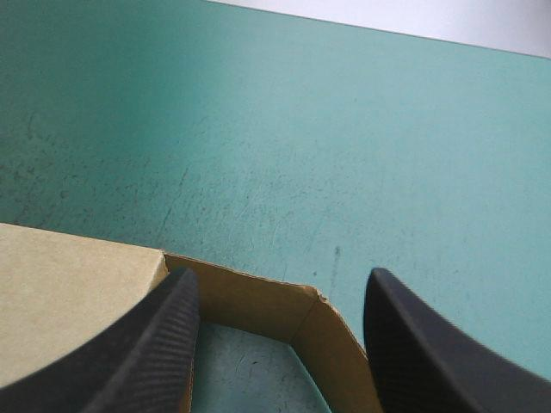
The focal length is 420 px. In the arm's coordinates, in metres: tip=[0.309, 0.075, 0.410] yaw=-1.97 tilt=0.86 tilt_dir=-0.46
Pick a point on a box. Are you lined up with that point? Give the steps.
Box: at (83, 281)
Spot straight below the gripper: (247, 380)
Gap right in the picture ≈ -0.105 m
Gap up in the picture ≈ 0.039 m
Picture right, in the arm's axes = (cos(yaw), sin(yaw)) = (cos(-1.97), sin(-1.97)) = (-0.389, -0.921)
Picture up, in the arm's axes = (-sin(yaw), cos(yaw)) = (0.921, -0.389)
Move = gap right × picture right + gap up × picture up = -0.105 × (-0.389, -0.921) + 0.039 × (0.921, -0.389) = (0.077, 0.082) m
Goal = tip + move = (0.309, 0.075) + (0.077, 0.082) = (0.386, 0.157) m
Length of the move = √(0.077² + 0.082²) = 0.112 m
Lined up (within 0.02 m)? 0.112 ≥ 0.02, so no
